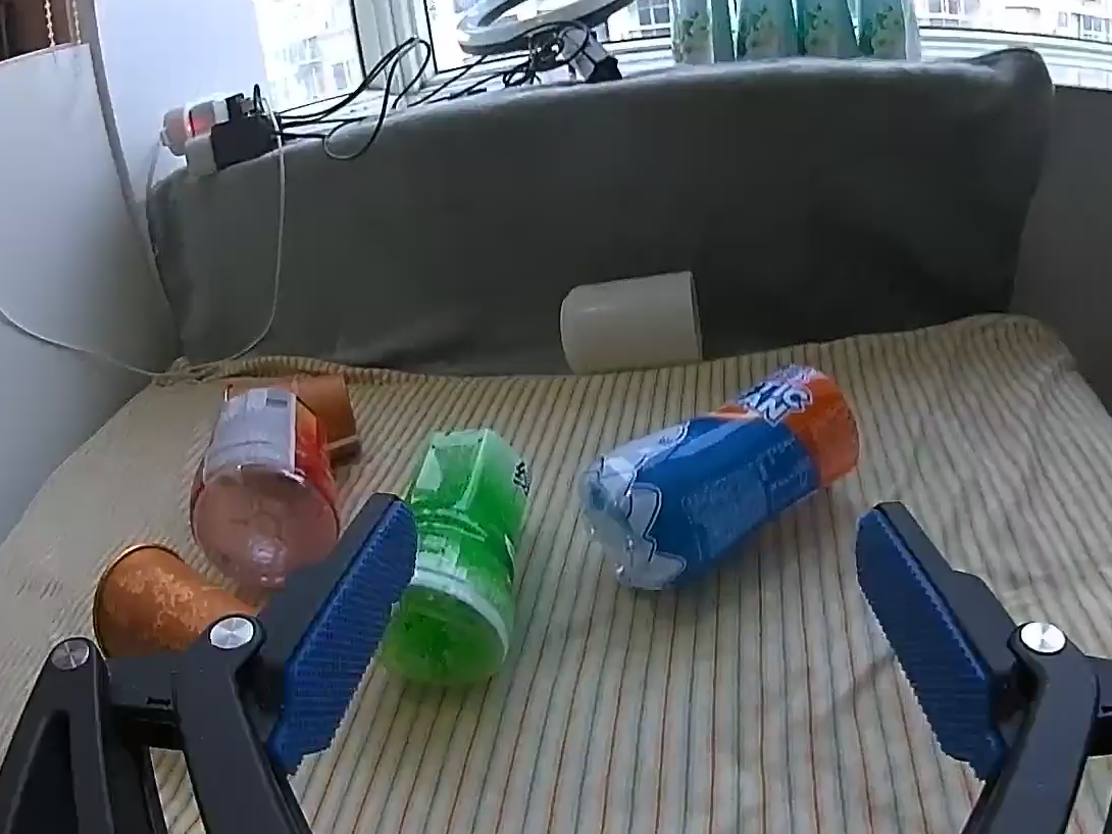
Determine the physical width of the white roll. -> Around 2.5 inches.
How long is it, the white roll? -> Around 3.9 inches.
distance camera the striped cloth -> Around 7.0 inches.
